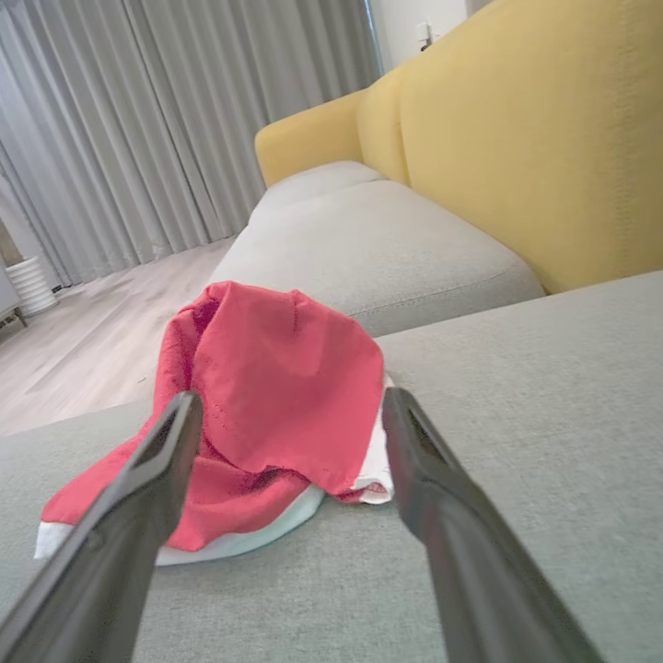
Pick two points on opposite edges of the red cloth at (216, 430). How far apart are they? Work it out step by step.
Actual size ≈ 14.5 cm
Endpoints: (192, 550), (246, 285)
Size in pixels = √((246 - 192)² + (550 - 285)²) = 270 px
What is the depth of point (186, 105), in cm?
329.6
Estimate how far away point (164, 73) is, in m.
3.203
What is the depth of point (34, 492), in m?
0.349
